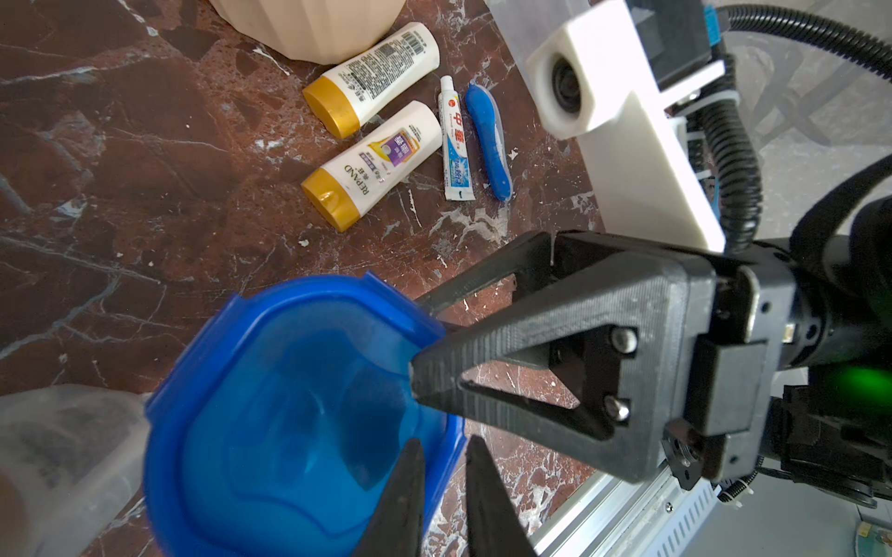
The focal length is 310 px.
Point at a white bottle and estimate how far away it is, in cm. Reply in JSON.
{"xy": [348, 184], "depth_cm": 22.4}
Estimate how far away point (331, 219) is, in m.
0.227
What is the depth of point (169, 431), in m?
0.089
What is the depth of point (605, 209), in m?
0.130
